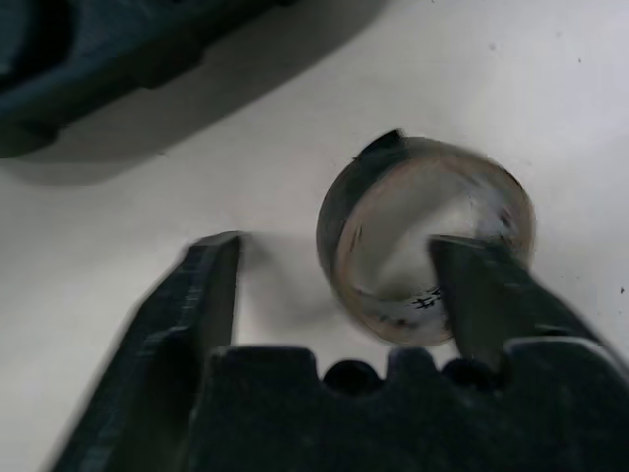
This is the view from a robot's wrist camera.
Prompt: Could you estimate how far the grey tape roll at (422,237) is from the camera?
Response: roughly 11.6 centimetres

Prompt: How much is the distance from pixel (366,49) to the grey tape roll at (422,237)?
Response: roughly 5.5 centimetres

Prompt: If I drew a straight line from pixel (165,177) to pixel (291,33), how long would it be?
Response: roughly 5.2 centimetres

